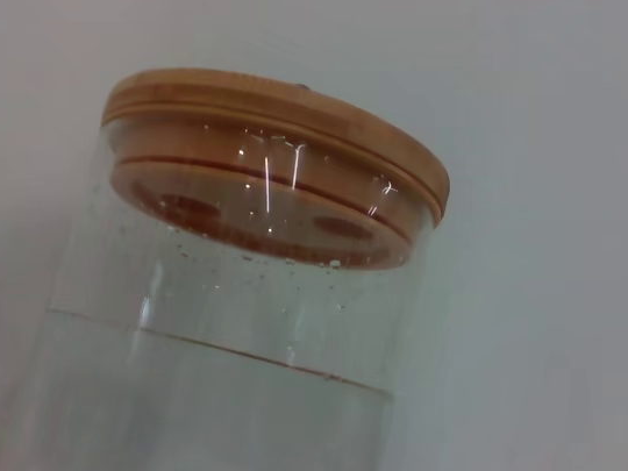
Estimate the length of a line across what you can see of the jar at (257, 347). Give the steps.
Actual size ≈ 18.6 cm
Edges: (52, 297), (389, 380)
Size in pixels = sqrt((389 - 52)^2 + (380 - 297)^2) = 347 px
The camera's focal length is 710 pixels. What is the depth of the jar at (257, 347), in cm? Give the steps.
Distance = focal length * actual size / size in pixels = 710 * 18.6 / 347 = 38.1 cm
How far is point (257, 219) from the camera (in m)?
0.306
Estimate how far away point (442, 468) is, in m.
0.401
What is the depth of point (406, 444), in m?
0.399
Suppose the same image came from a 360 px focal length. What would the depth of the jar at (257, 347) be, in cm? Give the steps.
Distance = focal length * actual size / size in pixels = 360 * 18.6 / 347 = 19.3 cm
